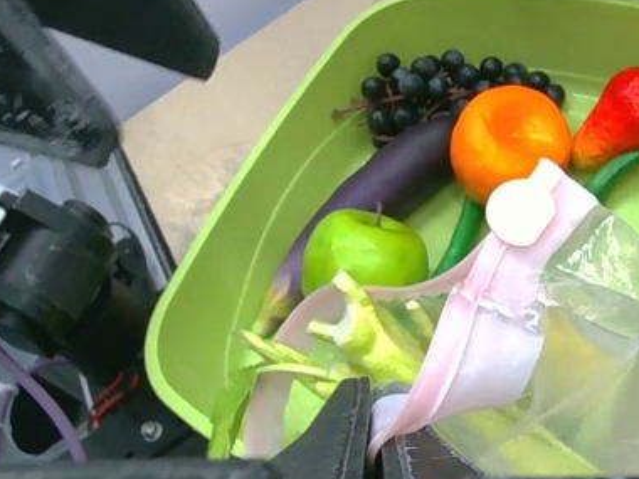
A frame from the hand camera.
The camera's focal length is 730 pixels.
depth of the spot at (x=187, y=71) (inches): 9.1
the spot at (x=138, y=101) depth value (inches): 30.4
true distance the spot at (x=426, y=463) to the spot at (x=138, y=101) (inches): 28.7
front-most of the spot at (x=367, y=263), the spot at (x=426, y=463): spot at (x=426, y=463)
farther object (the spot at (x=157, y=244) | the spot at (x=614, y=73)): spot at (x=157, y=244)
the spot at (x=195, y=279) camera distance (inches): 19.1
